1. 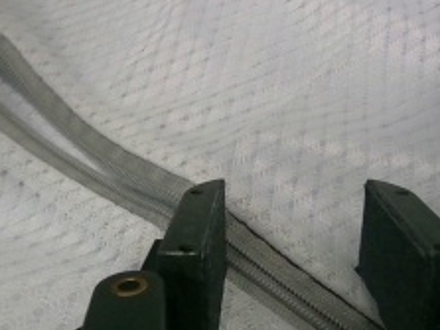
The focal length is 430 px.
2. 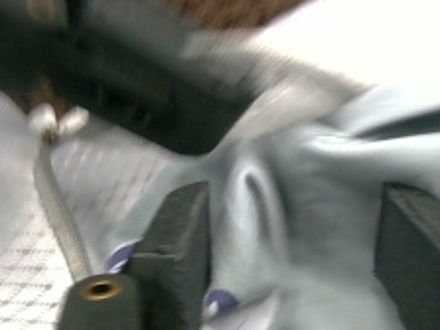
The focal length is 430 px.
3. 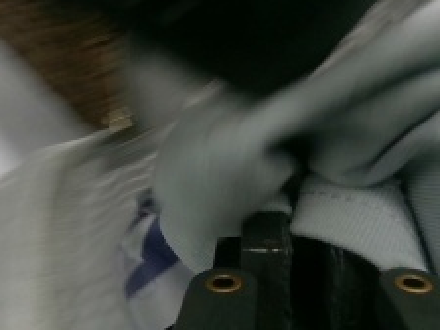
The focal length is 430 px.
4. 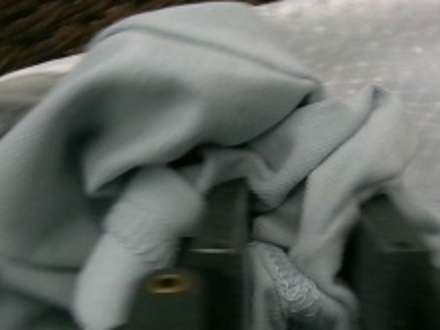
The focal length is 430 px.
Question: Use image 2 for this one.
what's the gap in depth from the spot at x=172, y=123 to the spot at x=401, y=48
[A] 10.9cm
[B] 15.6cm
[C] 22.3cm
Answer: B

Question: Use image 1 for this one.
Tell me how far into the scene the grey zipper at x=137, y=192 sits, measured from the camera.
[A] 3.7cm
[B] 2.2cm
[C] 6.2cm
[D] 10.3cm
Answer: D

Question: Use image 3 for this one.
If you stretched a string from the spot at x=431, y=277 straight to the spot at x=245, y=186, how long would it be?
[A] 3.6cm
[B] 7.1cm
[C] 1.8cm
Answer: A

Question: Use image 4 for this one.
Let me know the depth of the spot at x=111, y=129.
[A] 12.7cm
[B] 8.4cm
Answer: B

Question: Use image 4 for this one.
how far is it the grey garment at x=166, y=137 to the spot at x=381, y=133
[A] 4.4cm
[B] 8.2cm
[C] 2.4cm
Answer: A

